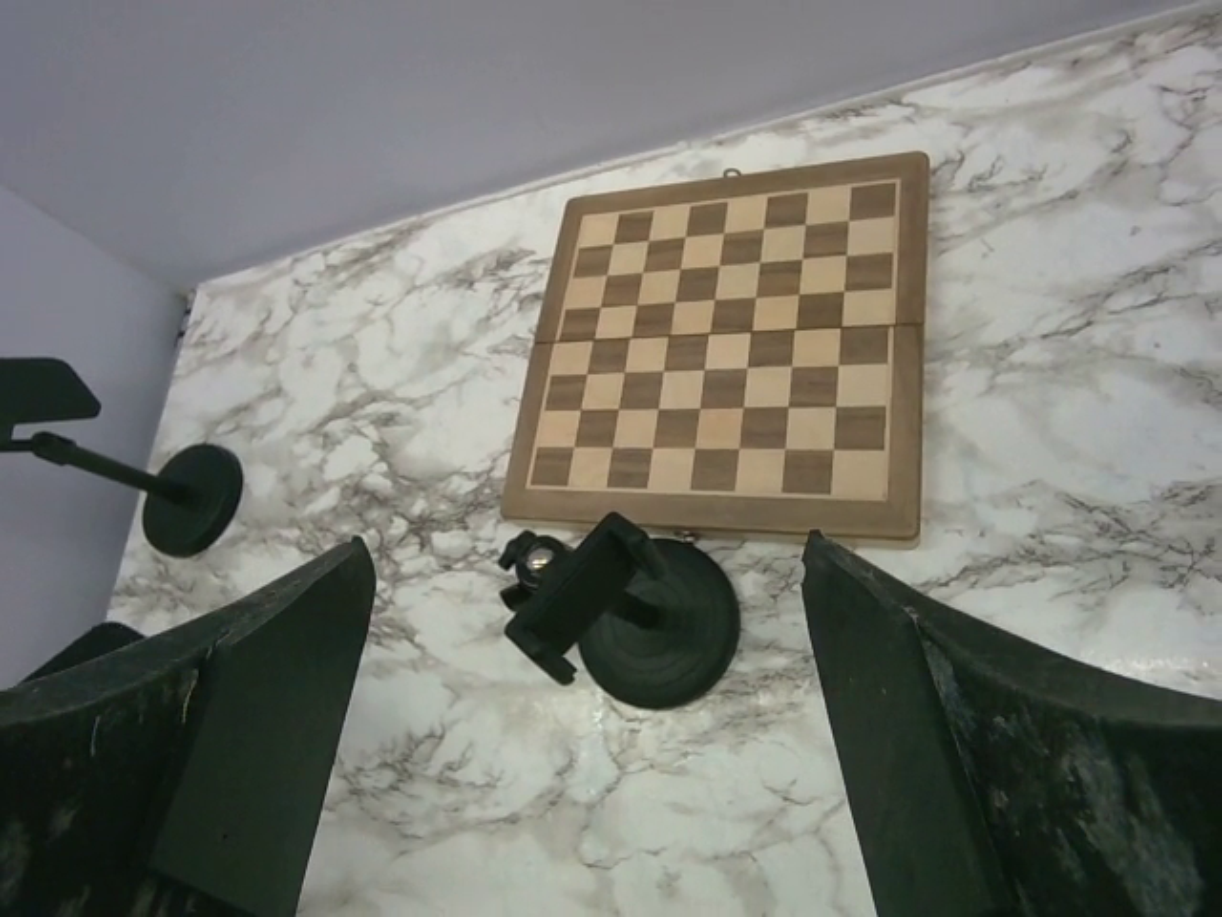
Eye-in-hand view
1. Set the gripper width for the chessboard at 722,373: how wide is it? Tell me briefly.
The span of the chessboard at 722,373 from edge to edge is 285 mm.
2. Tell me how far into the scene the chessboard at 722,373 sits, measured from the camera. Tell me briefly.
The chessboard at 722,373 sits 526 mm from the camera.
